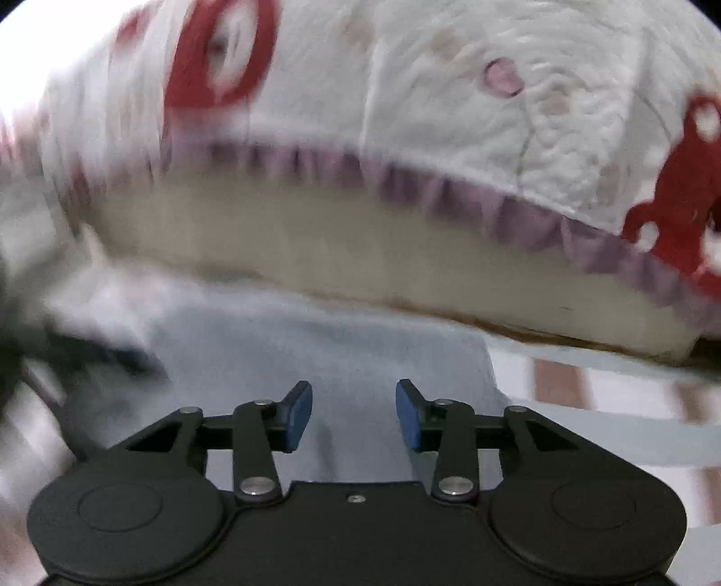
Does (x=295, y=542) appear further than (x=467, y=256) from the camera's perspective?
No

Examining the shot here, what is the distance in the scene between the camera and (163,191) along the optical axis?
453 mm

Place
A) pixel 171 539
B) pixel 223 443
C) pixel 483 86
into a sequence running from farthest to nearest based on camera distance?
pixel 483 86 → pixel 223 443 → pixel 171 539

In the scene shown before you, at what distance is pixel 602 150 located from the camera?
0.686 feet

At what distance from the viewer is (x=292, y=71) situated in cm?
28.4

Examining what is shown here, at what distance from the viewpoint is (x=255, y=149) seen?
0.346m

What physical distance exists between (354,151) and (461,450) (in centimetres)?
30.9

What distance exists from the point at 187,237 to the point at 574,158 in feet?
1.754

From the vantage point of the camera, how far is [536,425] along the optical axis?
0.261 feet

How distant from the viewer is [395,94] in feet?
0.854

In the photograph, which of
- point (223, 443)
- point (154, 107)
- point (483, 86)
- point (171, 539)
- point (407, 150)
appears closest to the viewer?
point (171, 539)

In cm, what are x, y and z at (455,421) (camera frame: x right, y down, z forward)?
(2.7, 2.9, 8.5)

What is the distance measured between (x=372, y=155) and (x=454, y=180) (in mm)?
84

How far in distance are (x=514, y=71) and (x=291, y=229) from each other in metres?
0.306

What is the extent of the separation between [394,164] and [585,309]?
0.841 feet

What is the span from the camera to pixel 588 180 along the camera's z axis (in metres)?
0.229

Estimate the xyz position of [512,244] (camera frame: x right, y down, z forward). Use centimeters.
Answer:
(14.7, -6.4, 28.6)

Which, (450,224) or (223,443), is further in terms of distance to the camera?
(450,224)

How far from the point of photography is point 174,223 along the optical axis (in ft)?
1.577

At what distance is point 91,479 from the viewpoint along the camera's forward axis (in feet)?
0.151

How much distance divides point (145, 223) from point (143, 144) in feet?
0.517

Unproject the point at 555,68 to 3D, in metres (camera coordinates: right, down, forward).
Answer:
(0.170, -0.209, 0.189)

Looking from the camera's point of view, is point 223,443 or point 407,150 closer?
point 223,443
